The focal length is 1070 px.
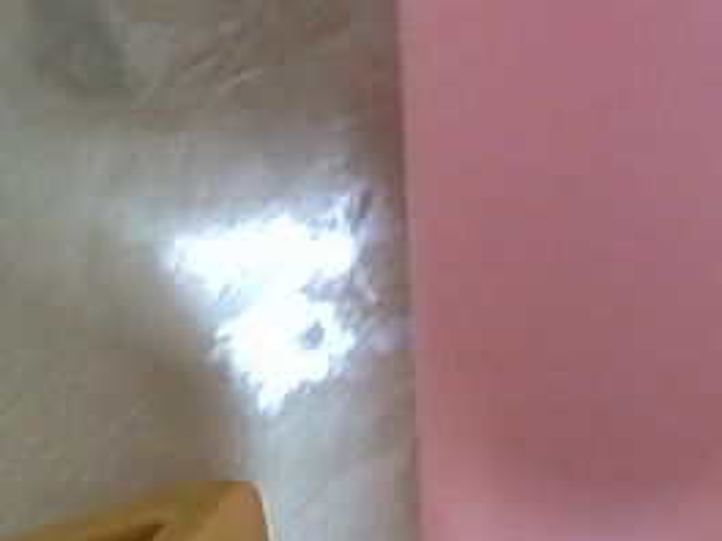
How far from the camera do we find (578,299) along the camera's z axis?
100 mm

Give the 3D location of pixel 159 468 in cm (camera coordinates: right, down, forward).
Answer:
(-1.8, 1.7, 10.2)

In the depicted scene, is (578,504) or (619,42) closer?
(619,42)

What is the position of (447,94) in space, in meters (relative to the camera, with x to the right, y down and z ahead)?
(0.007, -0.014, 0.086)

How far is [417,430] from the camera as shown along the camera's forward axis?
10.7 centimetres

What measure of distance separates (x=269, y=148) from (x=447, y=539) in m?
0.049

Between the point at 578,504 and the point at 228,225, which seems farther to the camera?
the point at 578,504

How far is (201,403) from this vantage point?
9.9cm

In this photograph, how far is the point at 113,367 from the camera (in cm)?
9.5

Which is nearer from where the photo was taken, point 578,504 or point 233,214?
point 233,214

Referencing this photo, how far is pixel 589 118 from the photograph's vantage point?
3.52 inches

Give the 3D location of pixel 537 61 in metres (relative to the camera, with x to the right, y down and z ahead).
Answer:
(0.014, -0.017, 0.086)

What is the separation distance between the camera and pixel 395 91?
0.086m

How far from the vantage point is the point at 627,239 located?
0.097 m

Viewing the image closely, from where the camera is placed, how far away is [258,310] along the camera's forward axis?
0.095 m

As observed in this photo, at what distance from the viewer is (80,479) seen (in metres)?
0.101

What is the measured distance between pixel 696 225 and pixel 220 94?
1.79 inches

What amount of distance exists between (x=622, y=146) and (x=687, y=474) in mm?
42

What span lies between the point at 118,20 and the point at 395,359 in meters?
0.040
